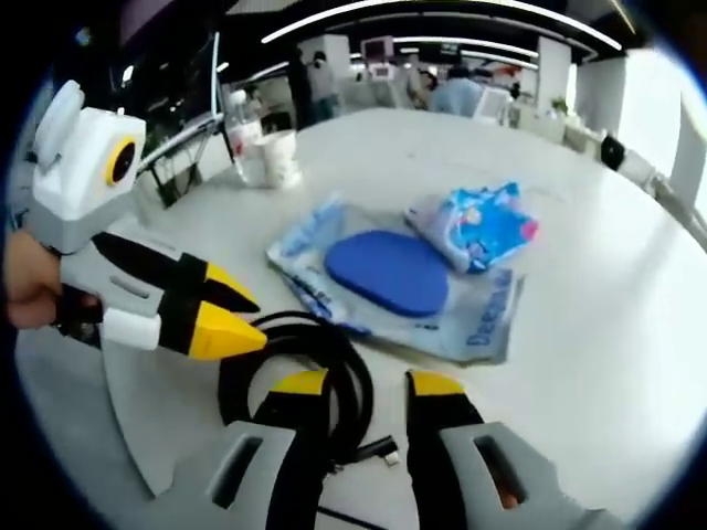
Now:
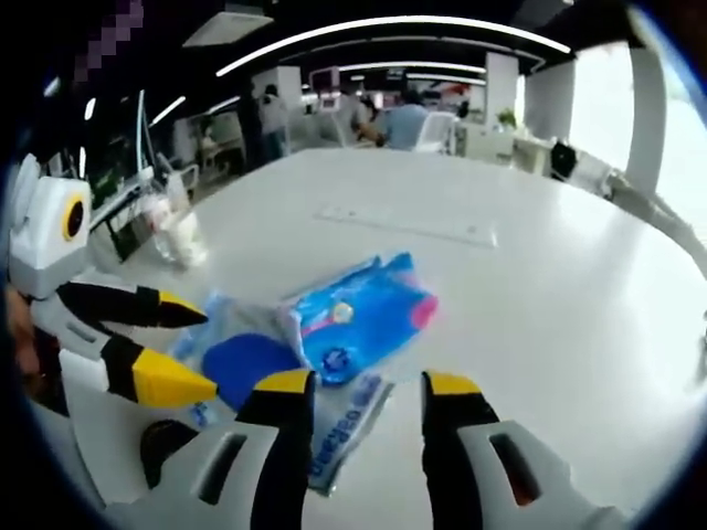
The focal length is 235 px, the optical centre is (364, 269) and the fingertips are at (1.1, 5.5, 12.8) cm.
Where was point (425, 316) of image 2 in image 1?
[530, 233]
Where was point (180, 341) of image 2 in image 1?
[289, 240]
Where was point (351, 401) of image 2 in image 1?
[495, 285]
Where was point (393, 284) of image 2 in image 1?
[504, 204]
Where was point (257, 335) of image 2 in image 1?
[385, 231]
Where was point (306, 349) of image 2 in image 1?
[451, 237]
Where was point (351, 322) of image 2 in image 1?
[480, 225]
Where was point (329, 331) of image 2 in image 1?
[465, 228]
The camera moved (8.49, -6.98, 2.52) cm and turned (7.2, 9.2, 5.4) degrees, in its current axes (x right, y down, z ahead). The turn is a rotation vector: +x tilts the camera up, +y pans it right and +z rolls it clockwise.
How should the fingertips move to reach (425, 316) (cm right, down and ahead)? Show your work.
In image 1: (530, 233)
Lens distortion: too large to triangulate
Depth by eye: about 20.5 cm
Right of the camera: about 5.6 cm
Down from the camera: about 4.3 cm
Offset = (right, down, depth) - fingertips = (5.6, 4.3, 20.5) - (1.1, 5.5, 12.8) = (4.5, -1.2, 7.7) cm
Between the fingers? no
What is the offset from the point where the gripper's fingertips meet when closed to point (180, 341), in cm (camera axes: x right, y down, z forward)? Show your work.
In image 1: (289, 240)
Lens distortion: too large to triangulate
Depth by eye: about 18.2 cm
Right of the camera: about -19.4 cm
Down from the camera: about 7.7 cm
Offset = (right, down, depth) - fingertips = (-19.4, 7.7, 18.2) - (1.1, 5.5, 12.8) = (-20.5, 2.2, 5.4) cm
Between the fingers? no
